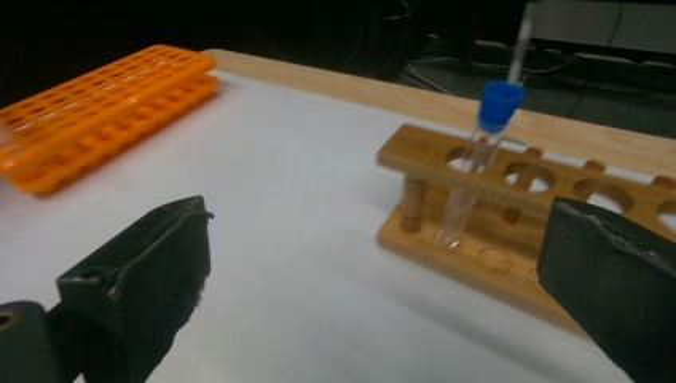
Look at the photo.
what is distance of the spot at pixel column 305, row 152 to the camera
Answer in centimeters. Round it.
34

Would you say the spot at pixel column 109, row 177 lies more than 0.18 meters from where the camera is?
Yes

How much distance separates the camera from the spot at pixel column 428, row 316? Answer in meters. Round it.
0.21

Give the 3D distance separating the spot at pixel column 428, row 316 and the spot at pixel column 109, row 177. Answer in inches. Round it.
13

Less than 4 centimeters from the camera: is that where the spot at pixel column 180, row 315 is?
No

